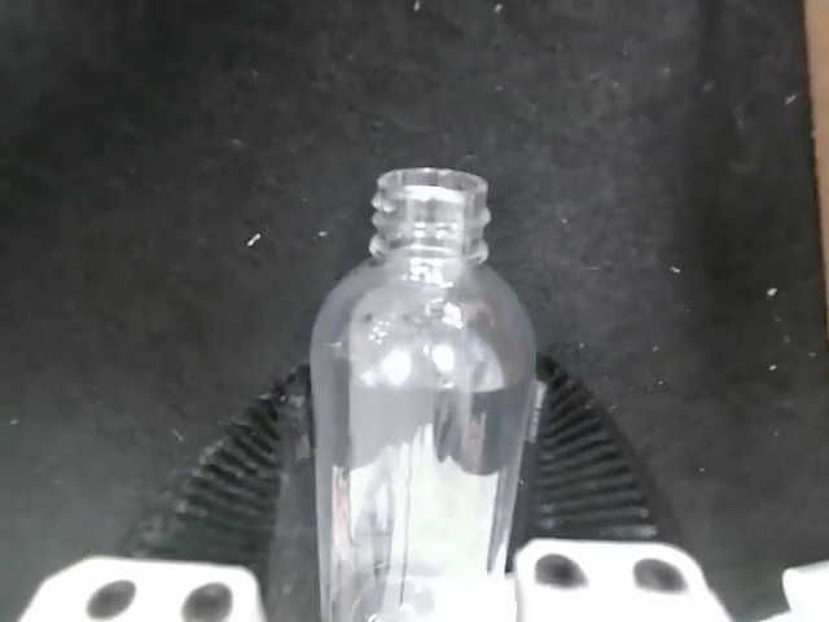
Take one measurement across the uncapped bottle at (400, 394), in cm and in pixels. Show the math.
Actual span ≈ 4.6 cm
Edges: (312, 396), (542, 392)
Span in the image = √((542 − 312)² + (396 − 392)²) = 230 px
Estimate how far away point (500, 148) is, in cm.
11.4
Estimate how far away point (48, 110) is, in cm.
11.1
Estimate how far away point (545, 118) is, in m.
0.11
